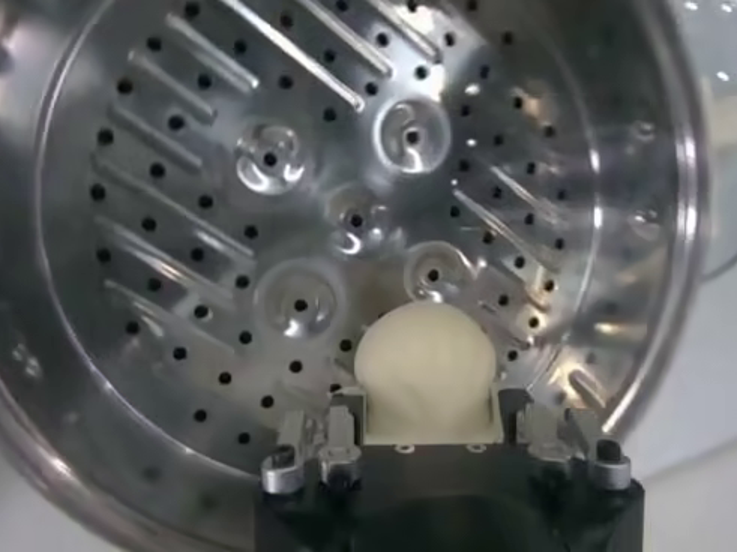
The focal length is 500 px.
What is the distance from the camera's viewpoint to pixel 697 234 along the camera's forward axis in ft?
0.712

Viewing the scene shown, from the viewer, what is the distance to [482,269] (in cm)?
27.0

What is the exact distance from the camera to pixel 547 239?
0.275 metres

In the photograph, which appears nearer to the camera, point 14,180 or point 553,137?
point 14,180

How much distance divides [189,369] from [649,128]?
9.92 inches

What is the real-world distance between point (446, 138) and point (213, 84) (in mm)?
116

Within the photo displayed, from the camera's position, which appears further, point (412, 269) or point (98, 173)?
point (412, 269)

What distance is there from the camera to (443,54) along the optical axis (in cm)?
25.4

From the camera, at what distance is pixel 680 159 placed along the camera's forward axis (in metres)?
0.213

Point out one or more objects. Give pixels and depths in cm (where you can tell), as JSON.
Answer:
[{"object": "tray", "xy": [282, 195], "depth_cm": 24.8}, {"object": "baozi", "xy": [425, 368]}]

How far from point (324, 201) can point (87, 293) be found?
0.116 m

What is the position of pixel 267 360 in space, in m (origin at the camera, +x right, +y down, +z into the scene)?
(-0.051, 0.043, 0.256)

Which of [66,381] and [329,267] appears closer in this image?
[66,381]

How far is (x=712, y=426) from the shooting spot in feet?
1.637

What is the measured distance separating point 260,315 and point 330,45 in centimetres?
13.7

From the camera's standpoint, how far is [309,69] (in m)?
0.243

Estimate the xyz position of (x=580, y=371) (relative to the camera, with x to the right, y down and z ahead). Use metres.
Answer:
(0.115, 0.052, 0.258)

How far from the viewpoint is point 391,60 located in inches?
9.82
